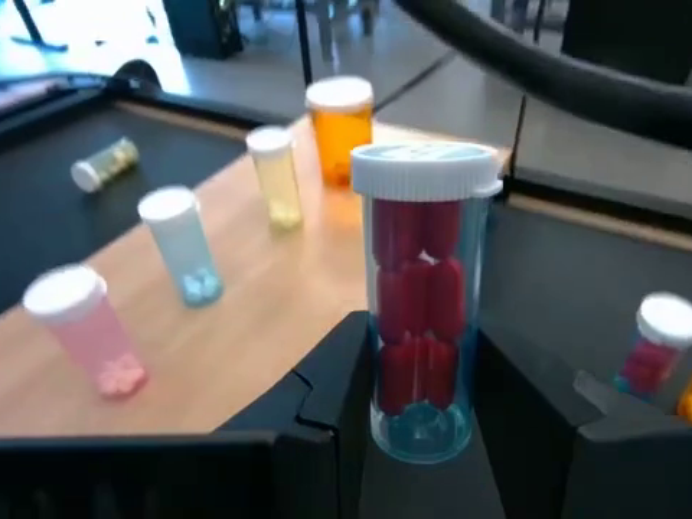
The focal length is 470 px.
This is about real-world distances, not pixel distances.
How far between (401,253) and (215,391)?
0.177m

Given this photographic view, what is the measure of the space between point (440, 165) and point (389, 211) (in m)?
0.012

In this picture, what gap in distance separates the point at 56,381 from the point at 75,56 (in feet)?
11.573

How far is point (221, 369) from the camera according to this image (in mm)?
240

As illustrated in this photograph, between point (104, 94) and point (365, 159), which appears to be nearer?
point (365, 159)

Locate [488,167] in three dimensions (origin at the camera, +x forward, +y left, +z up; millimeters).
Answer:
(77, -24, 15)

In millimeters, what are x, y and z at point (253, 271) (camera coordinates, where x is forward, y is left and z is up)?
(291, 56, -7)

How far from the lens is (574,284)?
312mm

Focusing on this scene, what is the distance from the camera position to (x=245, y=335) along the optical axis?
0.838 ft

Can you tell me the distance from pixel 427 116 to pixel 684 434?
233.4cm

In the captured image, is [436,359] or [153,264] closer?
[436,359]

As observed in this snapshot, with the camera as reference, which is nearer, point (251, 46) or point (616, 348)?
point (616, 348)

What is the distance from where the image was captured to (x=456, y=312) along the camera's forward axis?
8.7 centimetres

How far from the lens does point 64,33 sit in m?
3.131

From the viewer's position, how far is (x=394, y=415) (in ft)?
0.309

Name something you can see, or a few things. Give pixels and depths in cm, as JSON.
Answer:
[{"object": "bluish", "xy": [182, 245], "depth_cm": 24.0}, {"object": "amber", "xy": [339, 127], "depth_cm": 31.3}, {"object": "pink bottle", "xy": [80, 333], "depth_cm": 19.9}, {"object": "white cap", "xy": [426, 172], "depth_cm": 7.6}, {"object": "yellowish", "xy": [273, 176], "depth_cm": 28.7}]

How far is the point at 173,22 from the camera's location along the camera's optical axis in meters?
2.965

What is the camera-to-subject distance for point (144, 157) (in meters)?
0.501
